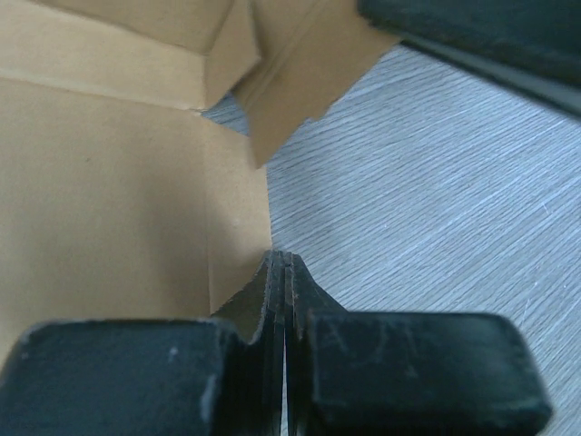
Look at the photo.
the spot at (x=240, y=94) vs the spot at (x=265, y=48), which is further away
Between the spot at (x=240, y=94) and the spot at (x=265, y=48), the one lying at greater depth is the spot at (x=240, y=94).
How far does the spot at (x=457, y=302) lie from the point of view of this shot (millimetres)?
The spot at (x=457, y=302) has a depth from the camera of 187 millimetres.
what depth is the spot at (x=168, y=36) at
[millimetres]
Judging by eye, the spot at (x=168, y=36) is 144 millimetres from the camera.
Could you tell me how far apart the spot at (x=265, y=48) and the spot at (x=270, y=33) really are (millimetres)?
A straight line from the spot at (x=265, y=48) to the spot at (x=270, y=33) would be 6 millimetres long.
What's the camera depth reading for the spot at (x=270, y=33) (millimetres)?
Looking through the camera, the spot at (x=270, y=33) is about 124 millimetres away.
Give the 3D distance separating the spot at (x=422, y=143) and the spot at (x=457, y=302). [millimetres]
The Euclidean distance from the spot at (x=422, y=143) to the spot at (x=457, y=302) measures 89 millimetres.
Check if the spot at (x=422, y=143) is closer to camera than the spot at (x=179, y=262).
No
